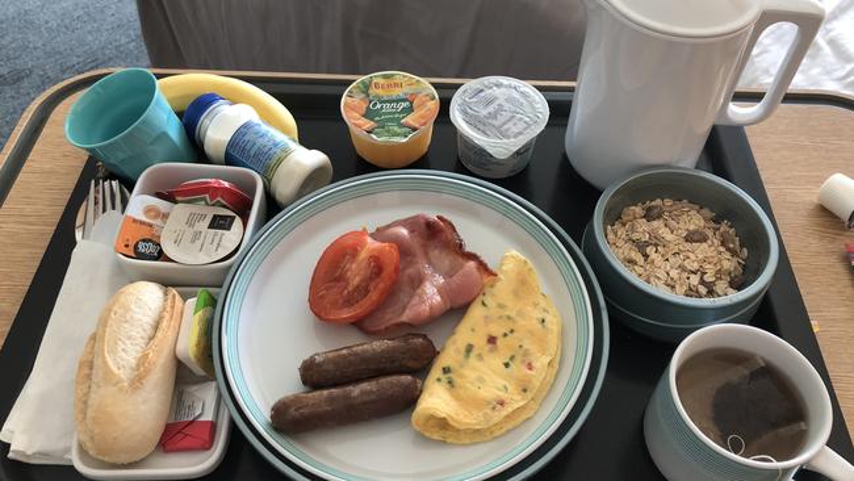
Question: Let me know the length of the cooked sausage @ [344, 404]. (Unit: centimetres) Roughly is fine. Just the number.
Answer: 10

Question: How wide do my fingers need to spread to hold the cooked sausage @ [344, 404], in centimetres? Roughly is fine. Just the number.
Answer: 2

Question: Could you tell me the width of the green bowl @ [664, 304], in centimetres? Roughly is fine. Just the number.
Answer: 13

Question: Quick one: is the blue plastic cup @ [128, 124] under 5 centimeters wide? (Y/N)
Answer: N.

